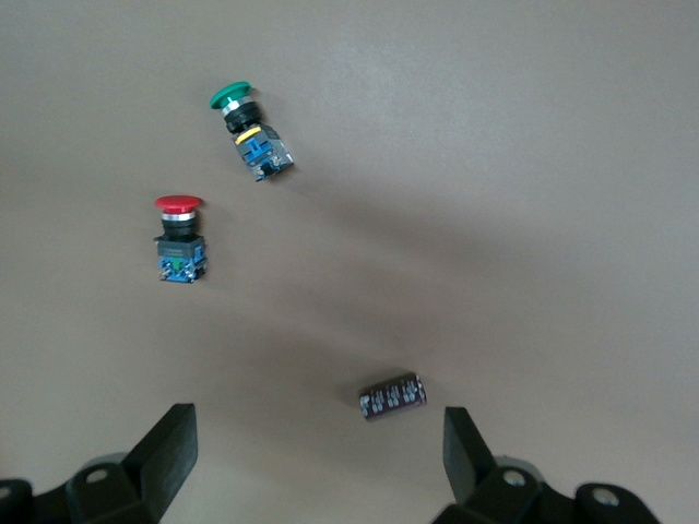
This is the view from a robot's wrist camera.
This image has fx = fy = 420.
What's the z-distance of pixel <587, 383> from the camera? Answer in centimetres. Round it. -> 41 centimetres
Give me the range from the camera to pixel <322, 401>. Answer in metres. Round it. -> 0.45 metres
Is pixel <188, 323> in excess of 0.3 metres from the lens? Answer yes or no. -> yes
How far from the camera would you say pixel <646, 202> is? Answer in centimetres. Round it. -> 36 centimetres
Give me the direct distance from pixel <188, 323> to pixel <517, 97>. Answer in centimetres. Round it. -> 38 centimetres
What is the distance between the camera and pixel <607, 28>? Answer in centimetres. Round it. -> 33 centimetres
